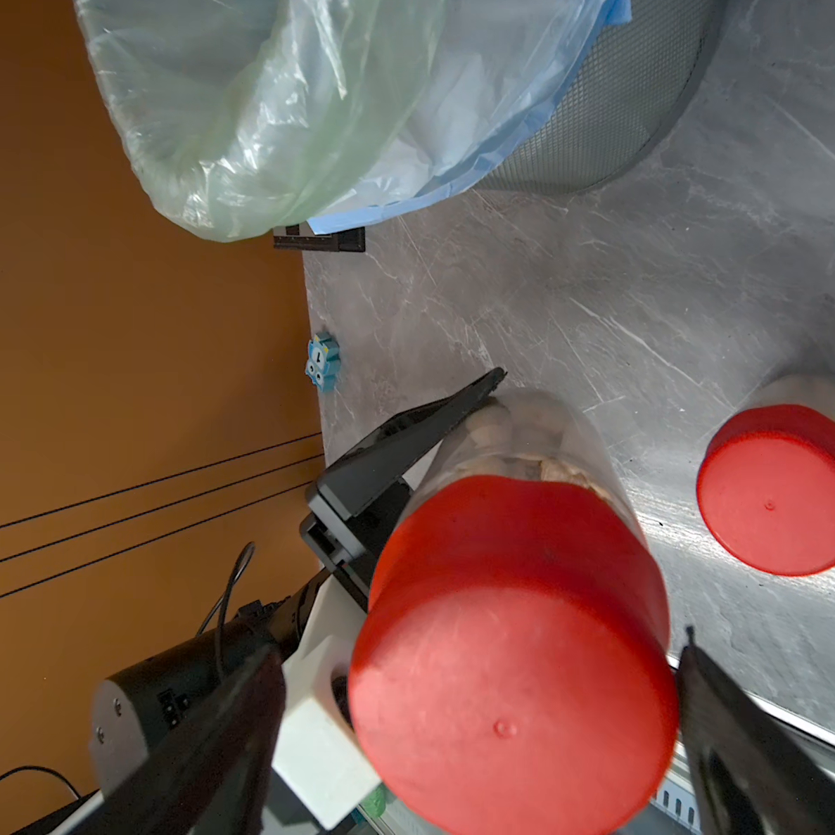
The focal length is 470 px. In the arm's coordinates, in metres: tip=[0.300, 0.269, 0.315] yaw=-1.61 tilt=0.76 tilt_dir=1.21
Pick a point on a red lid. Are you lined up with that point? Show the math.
Red lid: at (786, 487)
Going straight down, the gripper lands at: (482, 672)
Error right in the picture ≈ 0.023 m
Error up in the picture ≈ -0.011 m (measured parallel to the ground, though from here the point appears above the landing spot)
Picture right, in the arm's axes = (cos(yaw), sin(yaw)) = (cos(-1.61), sin(-1.61)) = (-0.039, -0.999)
Picture up, in the arm's axes = (-sin(yaw), cos(yaw)) = (0.999, -0.039)
Move = error right × picture right + error up × picture up = 0.023 × (-0.039, -0.999) + (-0.011) × (0.999, -0.039) = (-0.012, -0.023) m
Goal = tip + move = (0.300, 0.269) + (-0.012, -0.023) = (0.288, 0.246) m
Length of the move = √((-0.012)² + (-0.023)²) = 0.026 m
Lined up (within 0.02 m)? 0.026 ≥ 0.02, so no
